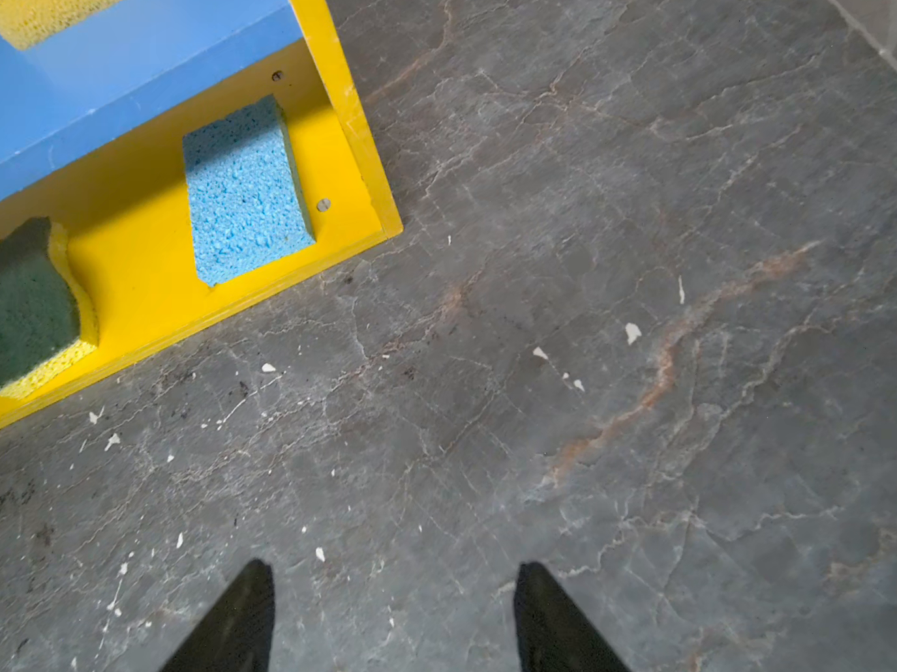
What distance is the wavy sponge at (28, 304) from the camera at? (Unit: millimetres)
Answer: 284 millimetres.
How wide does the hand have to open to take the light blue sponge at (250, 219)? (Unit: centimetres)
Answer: 7.6 centimetres.
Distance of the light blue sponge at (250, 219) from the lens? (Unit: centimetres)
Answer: 27.8 centimetres.
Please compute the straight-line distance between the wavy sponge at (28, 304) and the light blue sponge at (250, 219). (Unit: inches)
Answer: 6.1 inches.
